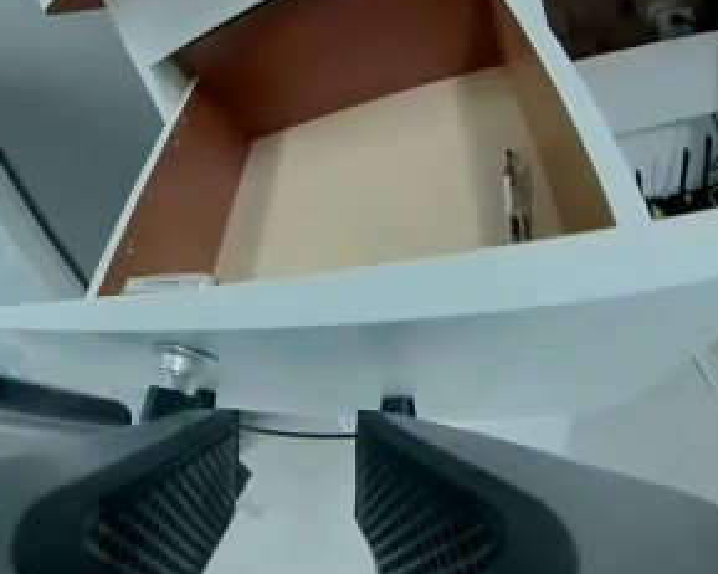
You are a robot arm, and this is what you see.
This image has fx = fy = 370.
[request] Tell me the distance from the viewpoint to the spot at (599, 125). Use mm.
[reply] 126
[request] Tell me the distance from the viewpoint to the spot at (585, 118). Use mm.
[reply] 129
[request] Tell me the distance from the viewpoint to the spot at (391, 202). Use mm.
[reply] 274
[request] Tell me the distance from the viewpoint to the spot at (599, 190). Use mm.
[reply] 122
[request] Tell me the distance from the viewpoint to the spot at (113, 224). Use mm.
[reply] 513
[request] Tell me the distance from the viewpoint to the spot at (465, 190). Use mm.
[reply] 253
